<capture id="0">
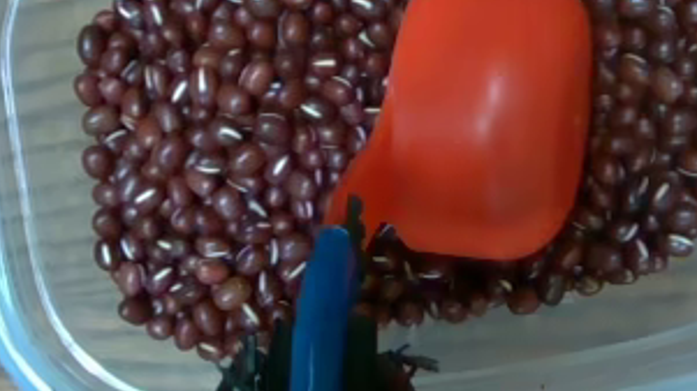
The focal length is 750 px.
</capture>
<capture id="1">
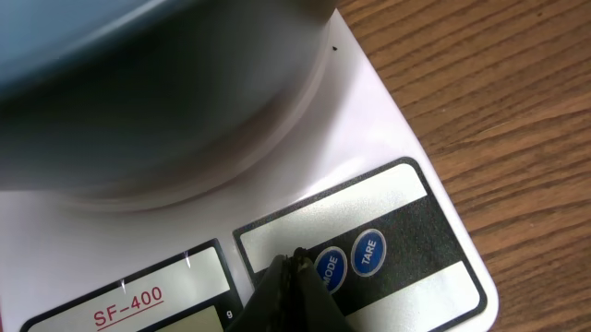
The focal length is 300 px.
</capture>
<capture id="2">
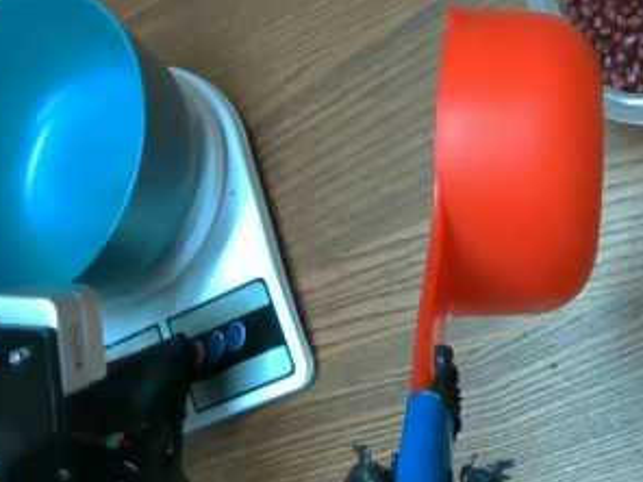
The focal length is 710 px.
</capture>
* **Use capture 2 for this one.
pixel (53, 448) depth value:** 0.305 m.
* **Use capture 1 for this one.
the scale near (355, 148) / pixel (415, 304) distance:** 0.055 m.
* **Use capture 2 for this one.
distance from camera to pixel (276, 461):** 0.397 m.
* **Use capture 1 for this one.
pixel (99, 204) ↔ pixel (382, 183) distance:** 0.099 m.
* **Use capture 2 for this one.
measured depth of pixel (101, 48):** 0.416 m.
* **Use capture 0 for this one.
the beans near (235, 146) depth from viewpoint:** 0.153 m.
